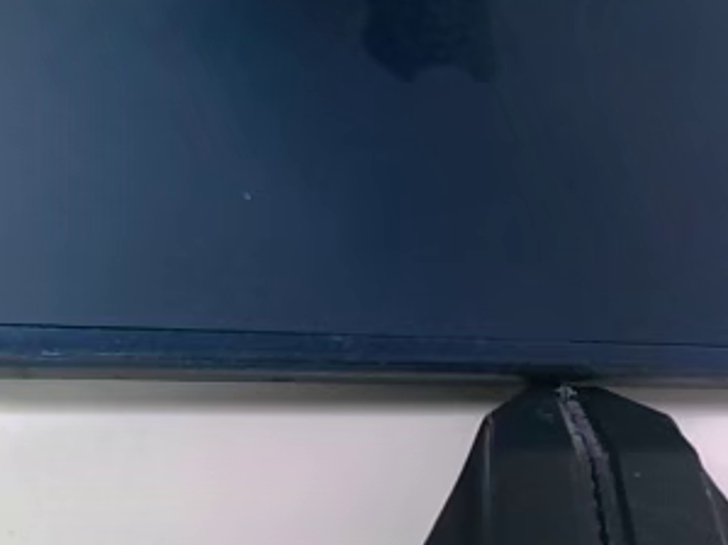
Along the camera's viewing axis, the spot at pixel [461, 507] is 7 cm out.
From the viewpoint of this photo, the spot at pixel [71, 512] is 9 cm away.
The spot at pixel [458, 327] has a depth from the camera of 9 cm.
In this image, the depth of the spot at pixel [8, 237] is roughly 9 cm.
